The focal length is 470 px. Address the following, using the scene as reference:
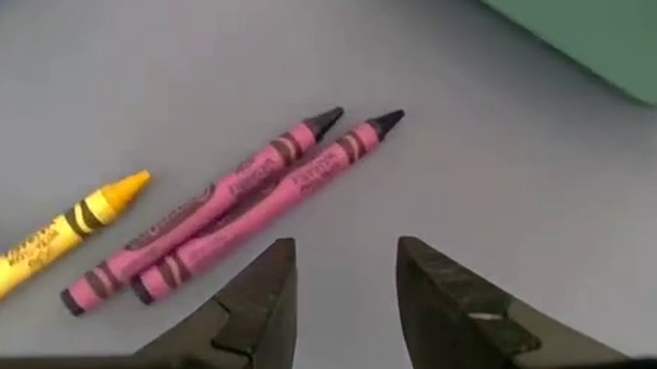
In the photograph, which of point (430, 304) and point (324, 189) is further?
point (324, 189)

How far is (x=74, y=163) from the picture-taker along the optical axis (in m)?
0.131

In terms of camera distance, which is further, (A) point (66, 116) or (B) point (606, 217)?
(B) point (606, 217)

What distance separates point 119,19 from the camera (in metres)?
0.137

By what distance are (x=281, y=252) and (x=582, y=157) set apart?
116 mm

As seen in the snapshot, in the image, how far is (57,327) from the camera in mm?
125

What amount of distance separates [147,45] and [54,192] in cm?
5.0

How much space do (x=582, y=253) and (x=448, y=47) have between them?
79 mm

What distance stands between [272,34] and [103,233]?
77 millimetres

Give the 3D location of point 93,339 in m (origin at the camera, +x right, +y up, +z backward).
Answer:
(-0.064, -0.042, -0.127)

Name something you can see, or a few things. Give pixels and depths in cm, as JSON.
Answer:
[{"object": "yellow crayon", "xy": [19, 268], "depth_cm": 11.8}]

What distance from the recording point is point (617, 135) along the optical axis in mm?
162

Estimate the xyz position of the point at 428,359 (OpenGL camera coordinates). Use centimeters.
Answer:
(1.9, -3.3, -9.2)

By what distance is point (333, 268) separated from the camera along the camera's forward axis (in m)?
0.141

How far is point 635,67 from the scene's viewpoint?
0.480 feet

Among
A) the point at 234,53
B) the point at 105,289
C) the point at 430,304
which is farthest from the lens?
the point at 234,53

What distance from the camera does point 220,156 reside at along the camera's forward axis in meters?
0.138

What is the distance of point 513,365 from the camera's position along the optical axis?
0.062m
